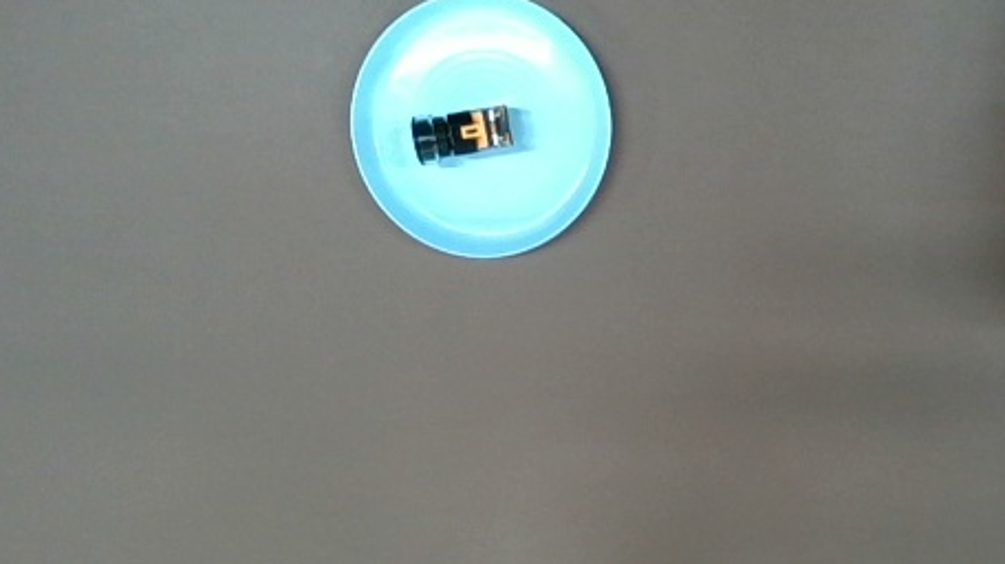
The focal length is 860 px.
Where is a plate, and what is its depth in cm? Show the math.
Pixel: (466, 49)
Endpoints: (351, 124), (609, 124)
Size in the image = 609 - 351 = 258 px
Physical size ≈ 18.4 cm
Depth = focal length × physical size / size in the image = 860 × 18.4 / 258 = 61.3 cm
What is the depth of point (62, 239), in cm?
65.2
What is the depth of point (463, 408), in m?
0.67
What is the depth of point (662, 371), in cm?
65.2
